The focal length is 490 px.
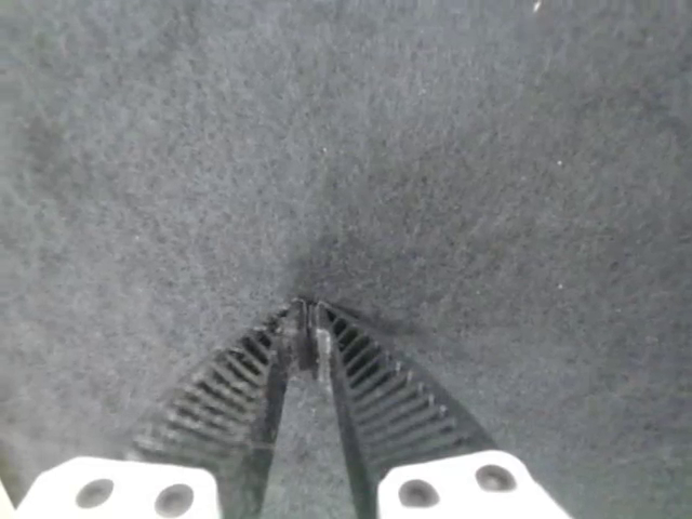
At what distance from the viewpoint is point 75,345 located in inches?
4.87

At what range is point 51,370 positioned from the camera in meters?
0.13

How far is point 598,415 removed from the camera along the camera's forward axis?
0.400 feet

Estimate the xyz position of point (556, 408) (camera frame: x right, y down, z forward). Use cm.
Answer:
(5.3, 3.8, 12.2)

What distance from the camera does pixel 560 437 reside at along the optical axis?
0.408 feet

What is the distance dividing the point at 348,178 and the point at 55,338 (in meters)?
0.08

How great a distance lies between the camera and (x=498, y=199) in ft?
0.35

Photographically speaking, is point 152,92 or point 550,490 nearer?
point 152,92

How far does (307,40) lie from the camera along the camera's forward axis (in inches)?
3.94

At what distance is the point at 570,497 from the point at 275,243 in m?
0.10

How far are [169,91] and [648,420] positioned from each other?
13.6cm

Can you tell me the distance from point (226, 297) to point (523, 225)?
0.231 feet

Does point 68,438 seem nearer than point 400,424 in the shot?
No

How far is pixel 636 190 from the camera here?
10.5cm

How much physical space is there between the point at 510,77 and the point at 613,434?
0.09m

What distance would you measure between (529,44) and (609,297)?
0.192 feet

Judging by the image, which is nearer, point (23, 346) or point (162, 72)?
point (162, 72)

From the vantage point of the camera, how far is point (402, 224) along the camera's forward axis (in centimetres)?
11.0

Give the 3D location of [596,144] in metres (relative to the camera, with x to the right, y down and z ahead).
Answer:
(0.053, -0.023, 0.103)

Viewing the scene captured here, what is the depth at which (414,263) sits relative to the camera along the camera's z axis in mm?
112

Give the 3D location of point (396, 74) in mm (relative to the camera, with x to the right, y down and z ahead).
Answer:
(12, -37, 101)
